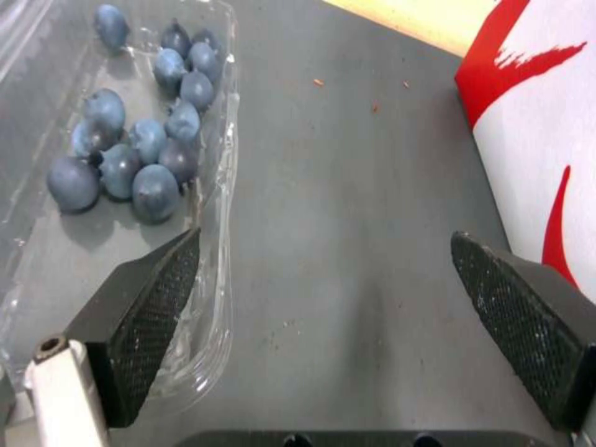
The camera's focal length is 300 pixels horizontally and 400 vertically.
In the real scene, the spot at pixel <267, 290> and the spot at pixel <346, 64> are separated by 20 cm, point to point.
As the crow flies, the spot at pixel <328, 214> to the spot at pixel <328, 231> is 1 cm.
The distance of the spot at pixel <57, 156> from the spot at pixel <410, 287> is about 20 cm.
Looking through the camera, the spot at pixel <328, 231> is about 18 cm away.
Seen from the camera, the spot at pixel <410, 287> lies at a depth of 17 cm.
